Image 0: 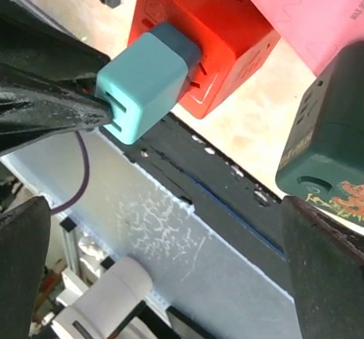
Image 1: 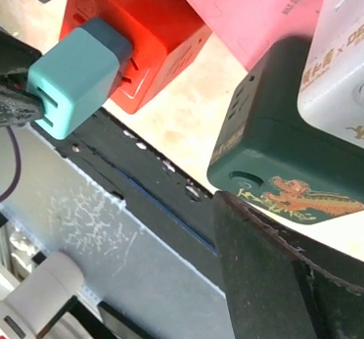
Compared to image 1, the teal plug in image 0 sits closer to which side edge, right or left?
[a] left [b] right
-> b
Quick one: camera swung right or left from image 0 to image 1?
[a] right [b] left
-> a
